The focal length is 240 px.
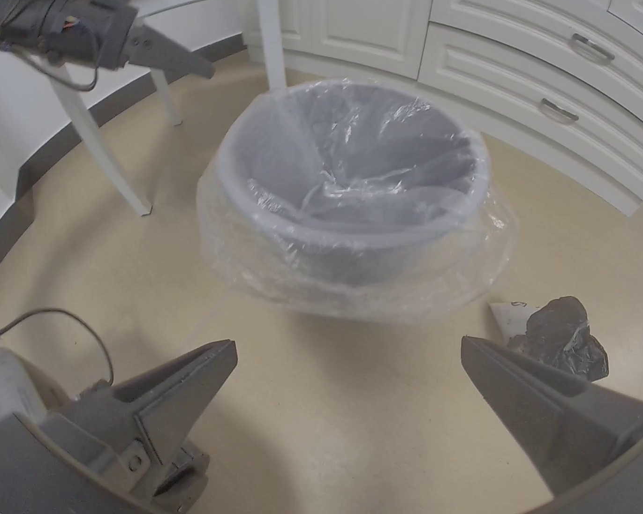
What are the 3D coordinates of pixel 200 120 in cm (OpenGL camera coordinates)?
(-38.9, 40.8, -64.3)

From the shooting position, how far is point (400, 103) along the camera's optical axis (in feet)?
0.738

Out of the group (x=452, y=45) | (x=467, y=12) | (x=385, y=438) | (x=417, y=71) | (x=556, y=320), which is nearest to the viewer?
(x=556, y=320)

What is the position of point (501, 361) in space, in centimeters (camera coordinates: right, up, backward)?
(5.7, -3.6, -6.4)

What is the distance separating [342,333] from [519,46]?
2.360ft

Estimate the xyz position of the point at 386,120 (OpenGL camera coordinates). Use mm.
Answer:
(72, 152, -240)

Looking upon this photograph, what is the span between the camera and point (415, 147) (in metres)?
0.222

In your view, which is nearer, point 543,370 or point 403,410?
point 543,370

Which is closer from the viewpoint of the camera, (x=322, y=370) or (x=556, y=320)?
(x=556, y=320)

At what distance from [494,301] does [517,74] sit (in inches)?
21.78

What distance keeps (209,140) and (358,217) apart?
1.831 ft

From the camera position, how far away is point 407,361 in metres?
0.318

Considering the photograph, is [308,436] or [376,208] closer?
[376,208]

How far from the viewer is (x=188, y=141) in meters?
0.588

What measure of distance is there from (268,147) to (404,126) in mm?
148

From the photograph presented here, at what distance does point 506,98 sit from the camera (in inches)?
17.40

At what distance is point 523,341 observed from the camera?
235mm

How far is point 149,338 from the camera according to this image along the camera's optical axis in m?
0.346

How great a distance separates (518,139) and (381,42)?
0.499 metres

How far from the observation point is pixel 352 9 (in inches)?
19.05

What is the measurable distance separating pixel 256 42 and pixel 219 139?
0.608 meters

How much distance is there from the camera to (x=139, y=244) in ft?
1.416

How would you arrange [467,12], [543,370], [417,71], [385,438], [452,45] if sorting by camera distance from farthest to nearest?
[417,71] > [452,45] > [467,12] > [385,438] > [543,370]
